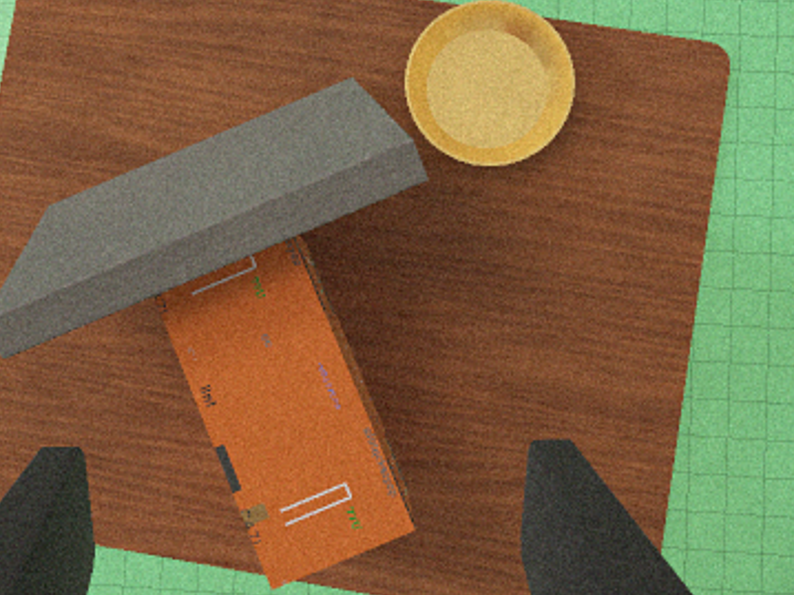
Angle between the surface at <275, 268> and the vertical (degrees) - 90 deg
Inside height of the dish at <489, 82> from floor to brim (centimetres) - 0.9 cm
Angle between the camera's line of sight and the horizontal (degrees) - 88 deg
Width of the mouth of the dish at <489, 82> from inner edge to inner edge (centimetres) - 5.6 cm
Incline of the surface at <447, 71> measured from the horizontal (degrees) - 0 deg
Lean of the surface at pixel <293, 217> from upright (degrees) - 66 deg
